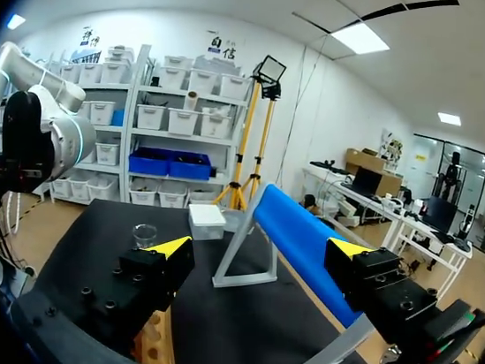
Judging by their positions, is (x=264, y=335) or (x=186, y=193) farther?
(x=186, y=193)

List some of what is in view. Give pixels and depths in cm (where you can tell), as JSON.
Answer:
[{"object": "clear beaker", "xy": [144, 232]}, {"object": "bar", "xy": [301, 234], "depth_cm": 22.2}]

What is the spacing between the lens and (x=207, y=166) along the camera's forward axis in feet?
5.973

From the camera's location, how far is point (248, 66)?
209.7 cm

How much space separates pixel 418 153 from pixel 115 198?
693.6cm

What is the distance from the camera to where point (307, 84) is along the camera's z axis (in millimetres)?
2399

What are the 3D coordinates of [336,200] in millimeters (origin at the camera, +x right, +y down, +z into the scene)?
(1531, 308, 2752)

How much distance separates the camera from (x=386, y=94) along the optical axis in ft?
9.094

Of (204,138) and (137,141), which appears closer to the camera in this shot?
(204,138)

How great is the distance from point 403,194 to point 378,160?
178.1 cm

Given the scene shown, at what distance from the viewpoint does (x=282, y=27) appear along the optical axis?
181.7 centimetres

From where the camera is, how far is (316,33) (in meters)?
1.727

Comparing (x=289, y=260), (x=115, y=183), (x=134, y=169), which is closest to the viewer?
(x=289, y=260)

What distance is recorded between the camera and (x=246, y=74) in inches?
83.87

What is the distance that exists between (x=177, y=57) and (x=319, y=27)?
173.7 centimetres

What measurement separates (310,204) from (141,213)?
64.21 inches

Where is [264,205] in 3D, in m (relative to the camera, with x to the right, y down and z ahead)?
(0.037, 0.041, 0.327)

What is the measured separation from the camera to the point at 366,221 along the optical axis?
2.782 metres
